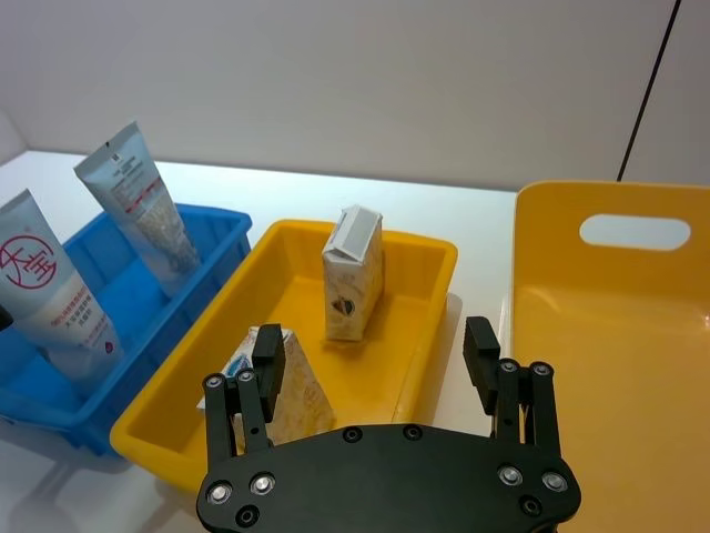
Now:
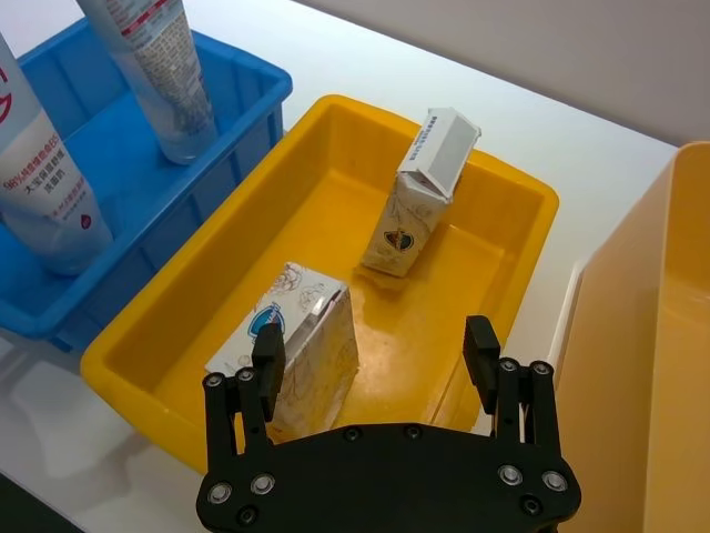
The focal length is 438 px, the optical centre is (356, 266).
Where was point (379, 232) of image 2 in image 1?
[328, 304]
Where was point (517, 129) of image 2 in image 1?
[438, 215]
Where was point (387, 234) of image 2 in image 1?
[333, 304]
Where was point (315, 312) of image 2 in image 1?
hidden
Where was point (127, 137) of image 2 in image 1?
[136, 289]
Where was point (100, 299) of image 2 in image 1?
[122, 396]
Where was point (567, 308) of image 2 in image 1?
[503, 335]
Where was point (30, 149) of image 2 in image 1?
[68, 296]
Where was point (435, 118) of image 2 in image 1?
[346, 214]
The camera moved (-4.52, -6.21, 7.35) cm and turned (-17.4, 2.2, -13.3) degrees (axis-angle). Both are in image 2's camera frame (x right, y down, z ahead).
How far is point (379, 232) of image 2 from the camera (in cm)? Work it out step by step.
Match in image 1: (328, 304)
Lens distortion: small
Corrected for the turn = (328, 304) rotated by (17.4, -2.2, 13.3) degrees = (318, 161)
Disparity in y = 161 - 232 = -71 px
Pixels from centre = 161 - 266 = -105 px
Depth = (focal length * move down - pixels from centre * move ahead) / disparity = (438 * (-6.21) - (-105) * 7.35) / (-71) = (-2719.98 - (-771.75)) / (-71) = -1948.23 / (-71) = 27.4 cm
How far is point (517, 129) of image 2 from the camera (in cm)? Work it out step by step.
Match in image 1: (438, 215)
Lens distortion: small
Corrected for the turn = (438, 215) rotated by (17.4, -2.2, 13.3) degrees = (453, 94)
Disparity in x = 453 - 517 = -64 px
Pixels from centre = 453 - 356 = 97 px
Depth = (focal length * move right - pixels from centre * move ahead) / disparity = (438 * (-4.52) - 97 * 7.35) / (-64) = (-1979.76 - 712.95) / (-64) = -2692.71 / (-64) = 42.1 cm
